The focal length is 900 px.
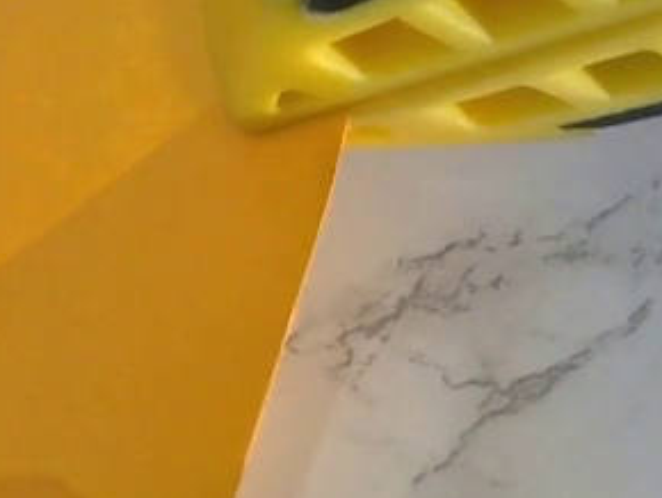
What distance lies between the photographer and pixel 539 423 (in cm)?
13.4

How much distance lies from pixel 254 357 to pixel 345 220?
0.140 ft

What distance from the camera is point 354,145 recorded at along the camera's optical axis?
105mm

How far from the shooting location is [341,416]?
13.1cm

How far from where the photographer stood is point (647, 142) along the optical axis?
15.7 cm

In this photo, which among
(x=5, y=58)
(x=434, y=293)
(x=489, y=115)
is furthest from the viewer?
(x=434, y=293)

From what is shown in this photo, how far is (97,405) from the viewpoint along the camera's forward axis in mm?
107

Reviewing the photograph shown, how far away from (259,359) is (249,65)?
0.04 metres

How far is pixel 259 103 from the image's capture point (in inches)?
3.50

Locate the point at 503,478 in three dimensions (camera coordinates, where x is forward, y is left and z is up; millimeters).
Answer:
(131, -25, -33)

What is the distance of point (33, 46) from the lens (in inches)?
4.74

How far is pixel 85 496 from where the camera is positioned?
10.7cm

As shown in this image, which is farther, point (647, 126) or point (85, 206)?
point (647, 126)

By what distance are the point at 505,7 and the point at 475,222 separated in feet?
0.25

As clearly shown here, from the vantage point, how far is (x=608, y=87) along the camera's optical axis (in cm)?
9.0

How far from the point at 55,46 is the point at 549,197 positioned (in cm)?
8.1

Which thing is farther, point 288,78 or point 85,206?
point 85,206

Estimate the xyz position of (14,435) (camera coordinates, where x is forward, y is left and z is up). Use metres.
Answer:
(0.109, 0.040, -0.024)

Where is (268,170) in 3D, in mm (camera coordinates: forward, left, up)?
(108, 8, 9)

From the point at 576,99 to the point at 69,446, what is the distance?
0.230ft

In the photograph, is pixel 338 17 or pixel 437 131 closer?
pixel 338 17

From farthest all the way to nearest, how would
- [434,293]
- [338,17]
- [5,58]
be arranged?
[434,293], [5,58], [338,17]

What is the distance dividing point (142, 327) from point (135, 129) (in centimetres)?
2.7
